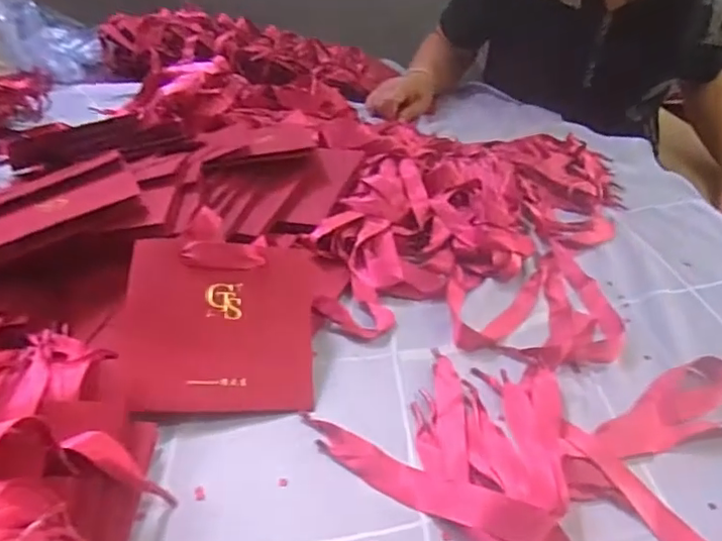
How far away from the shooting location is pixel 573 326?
0.513 m

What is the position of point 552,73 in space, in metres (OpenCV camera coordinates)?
(0.352, -0.362, 1.045)

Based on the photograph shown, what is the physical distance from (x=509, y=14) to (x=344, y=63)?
1.039 feet

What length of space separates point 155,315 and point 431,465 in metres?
0.232

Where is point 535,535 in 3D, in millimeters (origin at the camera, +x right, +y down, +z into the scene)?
(103, 156, 336)

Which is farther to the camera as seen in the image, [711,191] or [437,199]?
[711,191]

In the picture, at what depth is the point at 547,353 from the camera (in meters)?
0.481

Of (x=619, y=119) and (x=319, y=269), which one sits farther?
(x=619, y=119)

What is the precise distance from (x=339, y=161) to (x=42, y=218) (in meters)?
0.307

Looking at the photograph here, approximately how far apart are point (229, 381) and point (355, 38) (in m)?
1.246

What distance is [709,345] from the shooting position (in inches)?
20.25

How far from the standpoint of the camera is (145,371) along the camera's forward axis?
40.9 cm

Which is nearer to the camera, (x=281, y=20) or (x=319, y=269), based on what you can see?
(x=319, y=269)

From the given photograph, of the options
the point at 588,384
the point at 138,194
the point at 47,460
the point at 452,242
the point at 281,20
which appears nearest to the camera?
the point at 47,460

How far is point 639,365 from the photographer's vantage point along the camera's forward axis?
48.8cm

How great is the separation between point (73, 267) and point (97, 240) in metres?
0.029

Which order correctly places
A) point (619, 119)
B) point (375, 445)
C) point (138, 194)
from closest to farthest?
point (375, 445), point (138, 194), point (619, 119)

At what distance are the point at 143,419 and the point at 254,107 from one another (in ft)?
1.816

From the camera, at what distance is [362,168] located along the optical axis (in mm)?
664

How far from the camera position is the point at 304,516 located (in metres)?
0.362

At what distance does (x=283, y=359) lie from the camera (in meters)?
0.455

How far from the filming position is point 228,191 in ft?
2.052

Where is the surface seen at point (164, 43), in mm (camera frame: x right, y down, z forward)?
(-367, -424, 1100)
